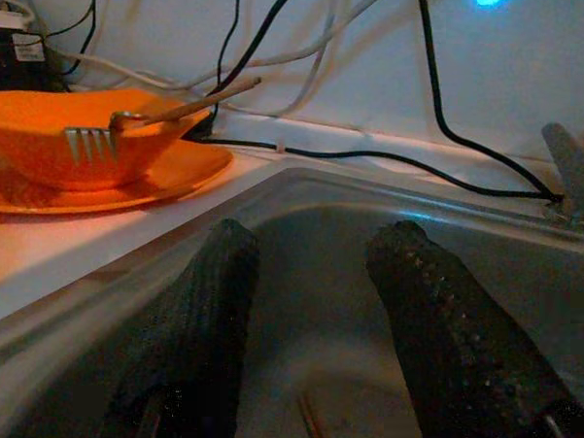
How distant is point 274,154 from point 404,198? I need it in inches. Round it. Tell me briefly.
Around 6 inches.
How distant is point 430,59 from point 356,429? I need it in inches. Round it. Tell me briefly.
Around 12 inches.
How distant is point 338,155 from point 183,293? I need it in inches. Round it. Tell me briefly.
Around 15 inches.
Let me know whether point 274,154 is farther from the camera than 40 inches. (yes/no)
No.
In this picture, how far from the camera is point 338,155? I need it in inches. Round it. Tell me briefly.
Maybe 17 inches.
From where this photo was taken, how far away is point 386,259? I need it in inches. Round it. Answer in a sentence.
I'd estimate 4 inches.
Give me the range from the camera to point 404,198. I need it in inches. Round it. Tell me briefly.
About 14 inches.
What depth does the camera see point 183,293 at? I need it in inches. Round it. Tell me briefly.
About 3 inches from the camera.
